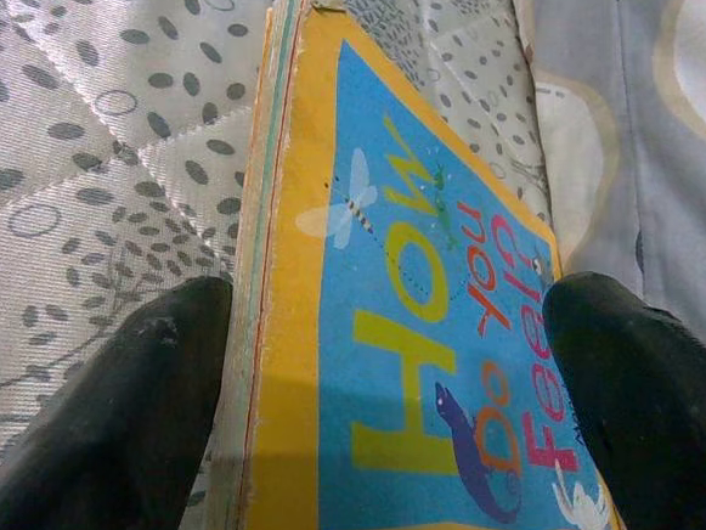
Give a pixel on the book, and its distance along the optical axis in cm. (433, 343), 13 cm
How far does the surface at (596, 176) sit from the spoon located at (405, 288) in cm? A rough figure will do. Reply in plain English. I can't see the spoon here.
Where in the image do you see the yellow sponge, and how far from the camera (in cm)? I can't answer that: there isn't a yellow sponge in the photo.
